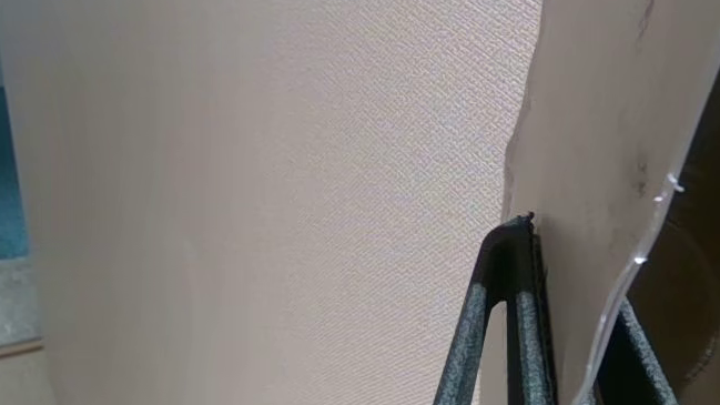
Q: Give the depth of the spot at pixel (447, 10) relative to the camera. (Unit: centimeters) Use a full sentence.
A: The range from the camera to the spot at pixel (447, 10) is 19.4 cm.
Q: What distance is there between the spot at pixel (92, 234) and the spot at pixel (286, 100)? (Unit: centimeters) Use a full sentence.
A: Going straight from the spot at pixel (92, 234) to the spot at pixel (286, 100) covers 45.1 cm.
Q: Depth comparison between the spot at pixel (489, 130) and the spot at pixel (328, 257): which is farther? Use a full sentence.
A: Of the spot at pixel (489, 130) and the spot at pixel (328, 257), the more distant from the viewpoint is the spot at pixel (328, 257).
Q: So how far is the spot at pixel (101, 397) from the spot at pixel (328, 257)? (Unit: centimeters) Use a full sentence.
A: Between the spot at pixel (101, 397) and the spot at pixel (328, 257), the distance is 63.6 cm.
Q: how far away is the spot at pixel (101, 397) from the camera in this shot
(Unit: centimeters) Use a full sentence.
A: The camera is separated from the spot at pixel (101, 397) by 82.0 cm.
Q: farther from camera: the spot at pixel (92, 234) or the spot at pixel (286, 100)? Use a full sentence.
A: Of the spot at pixel (92, 234) and the spot at pixel (286, 100), the one with the larger depth is the spot at pixel (92, 234).
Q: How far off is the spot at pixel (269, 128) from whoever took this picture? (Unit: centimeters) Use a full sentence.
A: The z-distance from the camera to the spot at pixel (269, 128) is 30.9 cm.
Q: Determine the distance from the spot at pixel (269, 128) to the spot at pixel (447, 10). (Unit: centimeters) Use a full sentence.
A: The distance of the spot at pixel (269, 128) from the spot at pixel (447, 10) is about 13.1 cm.
